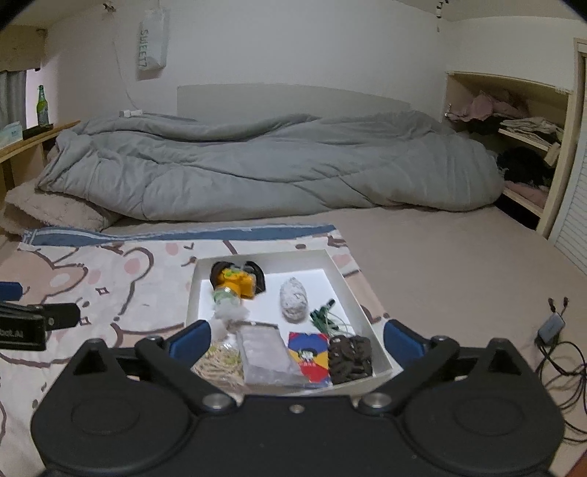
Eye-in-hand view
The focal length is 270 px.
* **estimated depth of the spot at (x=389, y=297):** 22 inches
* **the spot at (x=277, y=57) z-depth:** 41 inches
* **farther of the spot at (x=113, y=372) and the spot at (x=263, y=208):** The spot at (x=263, y=208)
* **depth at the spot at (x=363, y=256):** 26 inches
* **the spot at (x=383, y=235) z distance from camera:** 30 inches
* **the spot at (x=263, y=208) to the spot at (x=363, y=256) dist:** 13 inches
